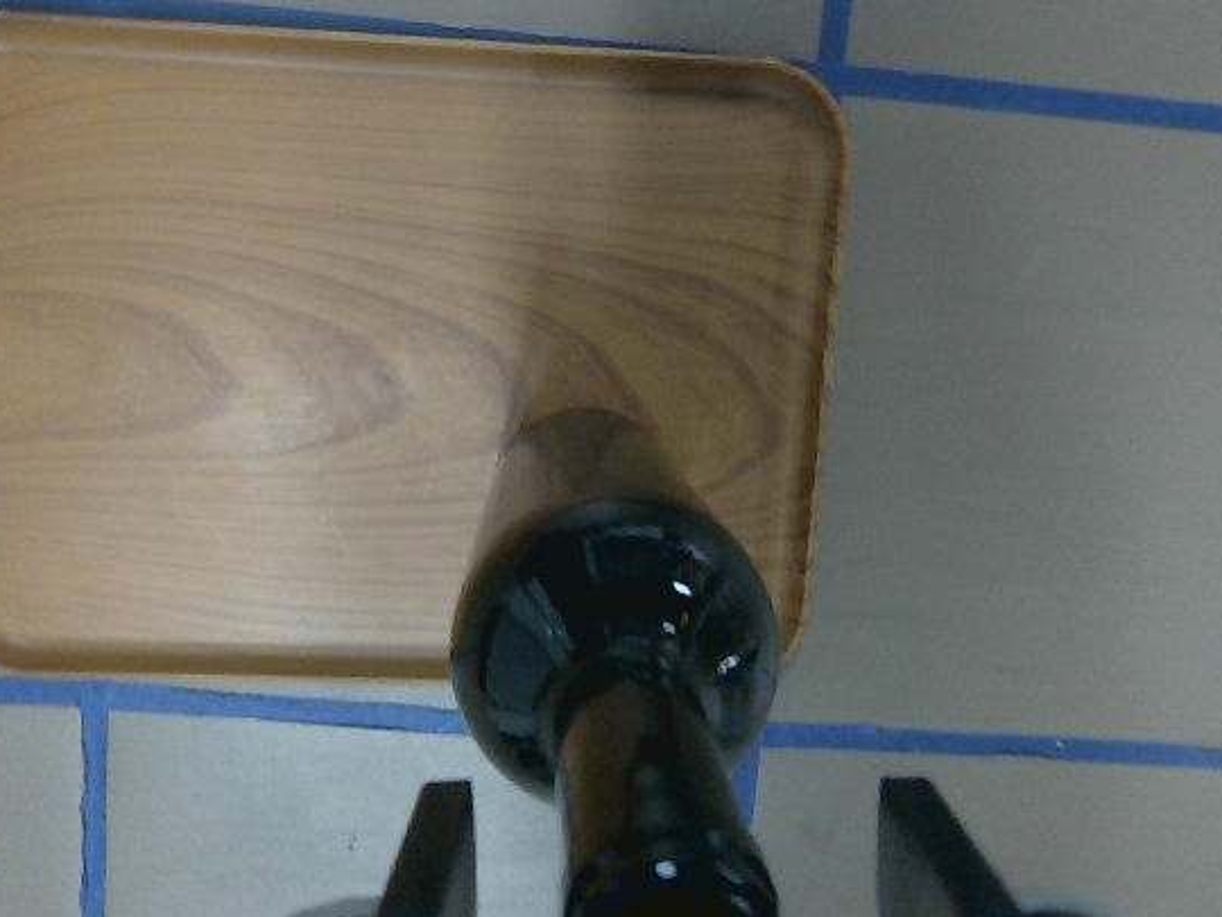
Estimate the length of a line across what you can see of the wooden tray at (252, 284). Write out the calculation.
Physical size: about 22.3 cm
Edge pixels: (360, 674), (374, 37)
Apparent size = sqrt((374 - 360)^2 + (674 - 37)^2) = 637 px
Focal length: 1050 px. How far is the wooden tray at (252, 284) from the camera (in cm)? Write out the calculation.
Depth = focal length * physical size / apparent size = 1050 * 22.3 / 637 = 36.8 cm
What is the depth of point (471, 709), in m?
0.227
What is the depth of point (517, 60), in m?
0.350
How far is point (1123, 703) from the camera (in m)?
0.409
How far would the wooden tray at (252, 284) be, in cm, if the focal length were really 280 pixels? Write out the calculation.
Depth = focal length * physical size / apparent size = 280 * 22.3 / 637 = 9.8 cm
